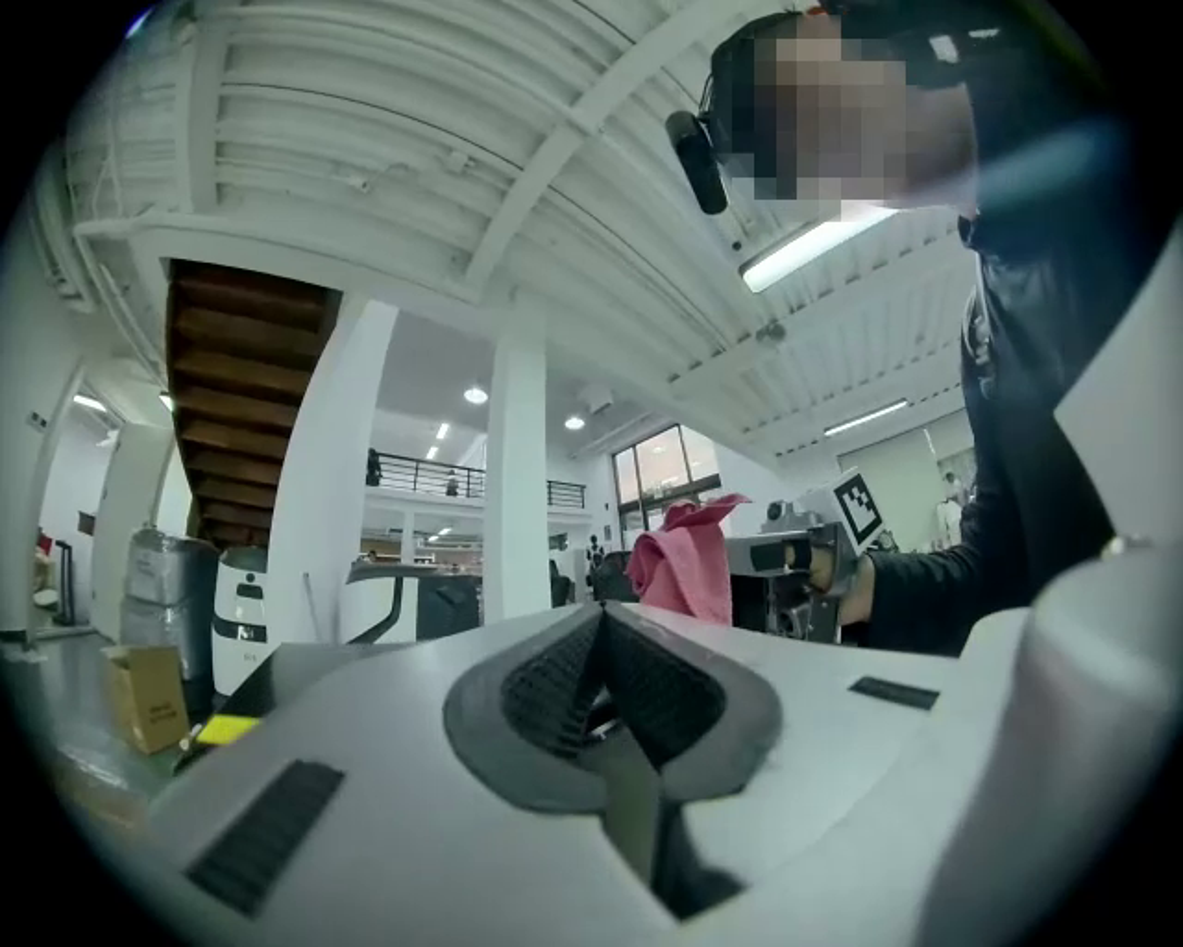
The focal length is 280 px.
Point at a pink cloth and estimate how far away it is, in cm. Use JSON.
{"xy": [679, 563], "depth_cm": 17.6}
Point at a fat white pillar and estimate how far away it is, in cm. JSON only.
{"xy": [514, 574], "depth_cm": 102.8}
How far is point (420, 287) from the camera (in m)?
1.146
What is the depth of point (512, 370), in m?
1.326
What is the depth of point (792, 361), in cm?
229.6
